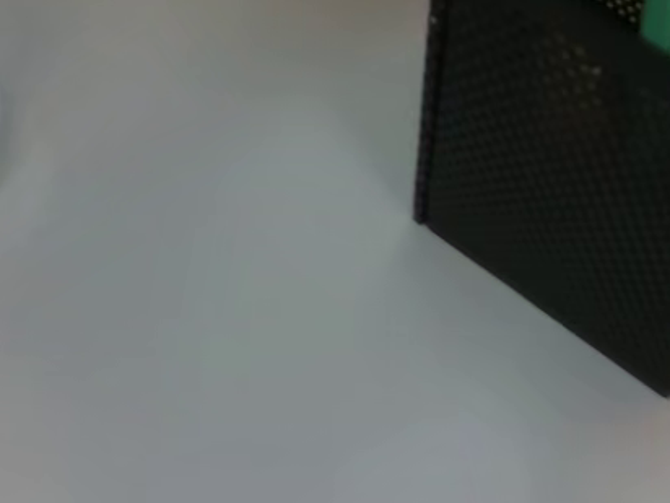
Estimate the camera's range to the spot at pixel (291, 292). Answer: That's 22.7 centimetres.
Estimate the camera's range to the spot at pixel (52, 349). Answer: That's 22.4 centimetres.
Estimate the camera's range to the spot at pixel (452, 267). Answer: That's 22.7 centimetres.
